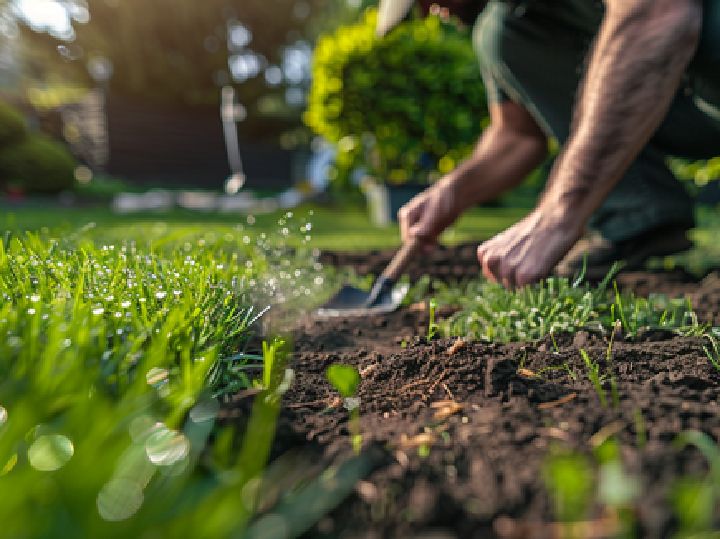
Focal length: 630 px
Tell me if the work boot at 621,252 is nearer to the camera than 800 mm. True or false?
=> false
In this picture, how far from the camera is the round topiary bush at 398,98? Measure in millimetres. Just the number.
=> 2348
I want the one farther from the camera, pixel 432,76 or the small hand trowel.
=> pixel 432,76
